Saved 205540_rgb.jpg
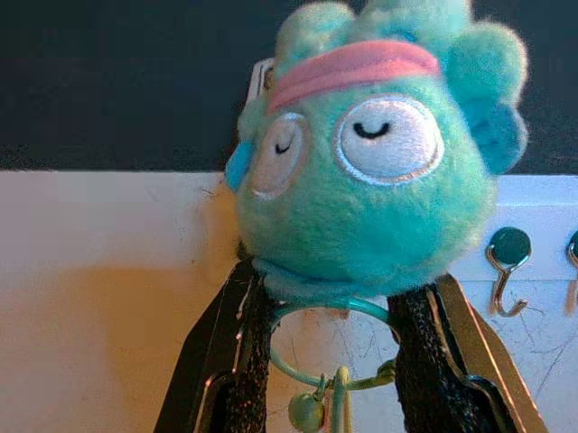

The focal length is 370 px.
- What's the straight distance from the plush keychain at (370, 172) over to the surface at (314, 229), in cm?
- 1.6 cm
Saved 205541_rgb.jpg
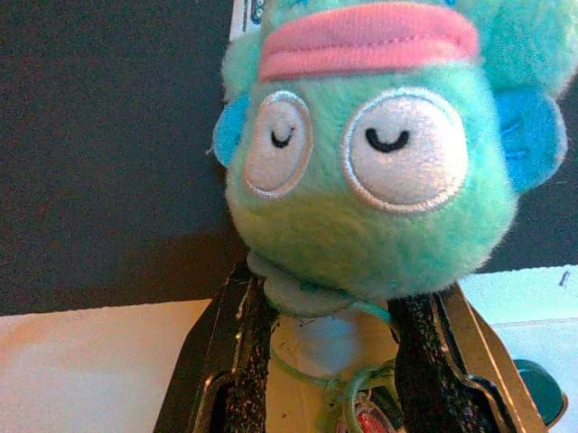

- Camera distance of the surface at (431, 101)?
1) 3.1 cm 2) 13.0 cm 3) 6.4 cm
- 3) 6.4 cm
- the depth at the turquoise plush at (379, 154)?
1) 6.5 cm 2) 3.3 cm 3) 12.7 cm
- 1) 6.5 cm
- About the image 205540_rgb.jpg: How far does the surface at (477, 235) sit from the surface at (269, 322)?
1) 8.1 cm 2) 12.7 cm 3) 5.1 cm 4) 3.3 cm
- 3) 5.1 cm
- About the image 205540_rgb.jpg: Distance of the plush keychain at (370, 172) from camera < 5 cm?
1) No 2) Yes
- 1) No
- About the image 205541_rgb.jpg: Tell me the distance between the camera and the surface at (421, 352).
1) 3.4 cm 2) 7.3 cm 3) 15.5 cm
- 2) 7.3 cm
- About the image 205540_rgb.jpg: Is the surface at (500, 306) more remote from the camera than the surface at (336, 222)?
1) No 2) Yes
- 2) Yes
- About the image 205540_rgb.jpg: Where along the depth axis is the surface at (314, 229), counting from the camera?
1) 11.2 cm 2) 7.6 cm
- 2) 7.6 cm
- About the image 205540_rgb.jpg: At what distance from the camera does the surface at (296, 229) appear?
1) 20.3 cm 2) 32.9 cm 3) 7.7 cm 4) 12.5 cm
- 3) 7.7 cm
